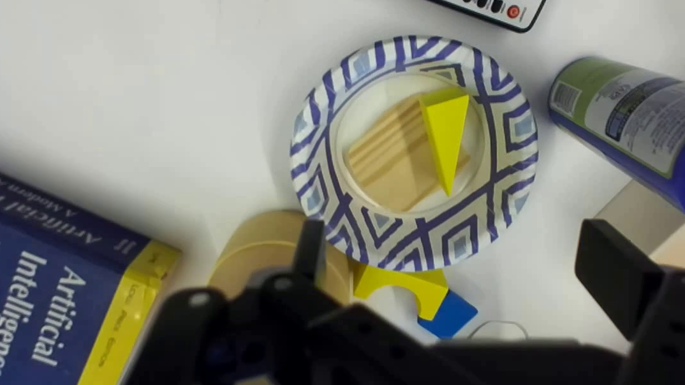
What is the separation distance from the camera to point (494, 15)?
26.3 centimetres

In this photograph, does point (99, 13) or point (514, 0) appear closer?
point (514, 0)

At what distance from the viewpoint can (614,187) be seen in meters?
0.323

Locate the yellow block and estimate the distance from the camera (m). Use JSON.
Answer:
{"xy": [446, 127], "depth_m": 0.271}

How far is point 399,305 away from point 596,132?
19.3 cm

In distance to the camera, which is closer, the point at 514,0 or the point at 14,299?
the point at 514,0

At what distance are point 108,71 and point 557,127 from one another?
0.962 ft

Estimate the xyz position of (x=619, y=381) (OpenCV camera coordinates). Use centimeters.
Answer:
(4.5, 3.1, 7.4)

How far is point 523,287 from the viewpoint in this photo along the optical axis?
0.355 m

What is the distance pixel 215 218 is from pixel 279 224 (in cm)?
5.5

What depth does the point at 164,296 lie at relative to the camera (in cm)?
35.7

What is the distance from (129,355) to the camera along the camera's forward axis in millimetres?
331

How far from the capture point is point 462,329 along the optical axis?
371mm

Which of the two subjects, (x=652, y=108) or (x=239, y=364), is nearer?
(x=239, y=364)

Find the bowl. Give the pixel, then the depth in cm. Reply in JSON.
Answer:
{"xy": [515, 126], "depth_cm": 27.4}

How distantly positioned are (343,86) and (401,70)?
0.137ft

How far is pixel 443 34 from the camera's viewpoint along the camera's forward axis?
0.285 m

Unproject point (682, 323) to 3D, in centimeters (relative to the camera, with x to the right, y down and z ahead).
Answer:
(6.7, 2.6, 9.0)

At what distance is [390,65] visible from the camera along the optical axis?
27.0 cm
